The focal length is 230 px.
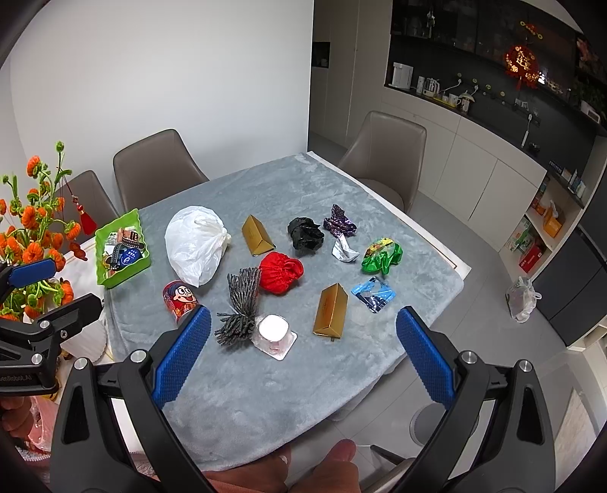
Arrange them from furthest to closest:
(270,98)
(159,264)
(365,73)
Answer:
1. (365,73)
2. (270,98)
3. (159,264)

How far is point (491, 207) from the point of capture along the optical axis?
1.543 meters

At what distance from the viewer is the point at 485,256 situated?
1569 mm

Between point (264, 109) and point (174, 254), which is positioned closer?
point (174, 254)

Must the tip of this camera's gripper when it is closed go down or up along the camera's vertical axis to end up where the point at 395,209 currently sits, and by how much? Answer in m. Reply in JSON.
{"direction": "up", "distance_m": 0.147}

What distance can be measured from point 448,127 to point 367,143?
1.049 m

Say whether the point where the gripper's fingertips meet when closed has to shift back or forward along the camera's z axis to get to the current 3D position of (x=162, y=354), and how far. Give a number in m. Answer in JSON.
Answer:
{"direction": "back", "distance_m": 0.059}

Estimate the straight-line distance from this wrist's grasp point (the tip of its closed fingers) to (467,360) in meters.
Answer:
0.090

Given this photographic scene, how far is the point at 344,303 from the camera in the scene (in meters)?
0.454

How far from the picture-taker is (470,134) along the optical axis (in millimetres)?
1440

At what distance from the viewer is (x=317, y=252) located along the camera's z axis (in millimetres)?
567

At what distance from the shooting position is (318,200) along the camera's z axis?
713mm

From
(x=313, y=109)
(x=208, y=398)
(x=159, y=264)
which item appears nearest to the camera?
(x=208, y=398)

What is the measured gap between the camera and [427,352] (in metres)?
0.077

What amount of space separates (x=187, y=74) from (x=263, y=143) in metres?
0.673

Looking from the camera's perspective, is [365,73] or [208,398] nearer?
[208,398]

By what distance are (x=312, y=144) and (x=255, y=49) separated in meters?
1.994

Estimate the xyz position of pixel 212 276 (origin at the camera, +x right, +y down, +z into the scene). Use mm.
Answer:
(-188, 68, 463)

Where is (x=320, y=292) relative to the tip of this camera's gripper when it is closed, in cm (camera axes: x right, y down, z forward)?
(3.8, 6.6, 36.1)

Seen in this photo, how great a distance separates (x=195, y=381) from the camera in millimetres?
341

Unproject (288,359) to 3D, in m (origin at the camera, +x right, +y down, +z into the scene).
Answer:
(-0.025, 0.209, 0.388)

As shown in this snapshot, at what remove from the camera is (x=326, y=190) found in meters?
0.750

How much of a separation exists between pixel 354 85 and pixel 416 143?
1.636 m

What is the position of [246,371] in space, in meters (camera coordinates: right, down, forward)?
(-0.101, 0.229, 0.367)

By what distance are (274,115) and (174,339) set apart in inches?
57.98

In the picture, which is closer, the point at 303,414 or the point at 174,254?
the point at 303,414

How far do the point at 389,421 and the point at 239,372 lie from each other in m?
0.942
